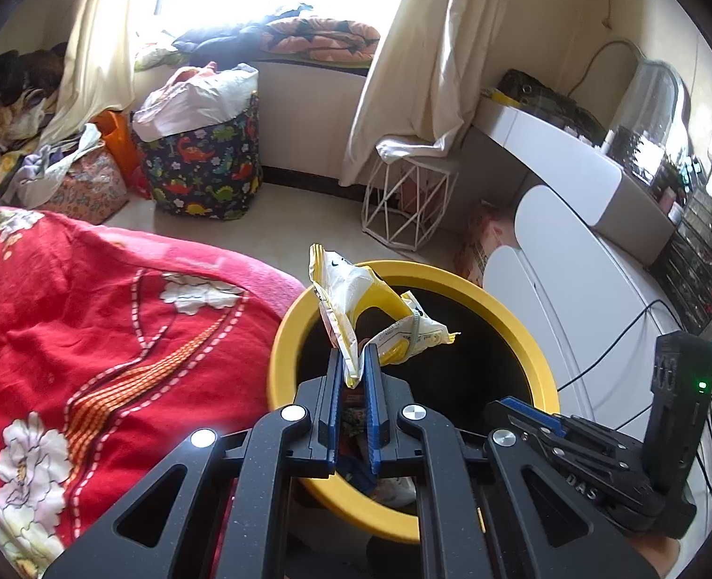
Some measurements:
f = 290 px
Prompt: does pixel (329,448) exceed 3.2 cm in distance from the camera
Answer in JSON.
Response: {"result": true}

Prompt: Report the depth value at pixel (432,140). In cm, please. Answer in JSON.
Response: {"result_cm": 103.0}

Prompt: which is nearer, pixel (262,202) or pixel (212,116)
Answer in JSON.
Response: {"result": "pixel (212,116)"}

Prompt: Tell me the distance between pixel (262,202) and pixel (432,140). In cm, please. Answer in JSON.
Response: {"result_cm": 81.0}

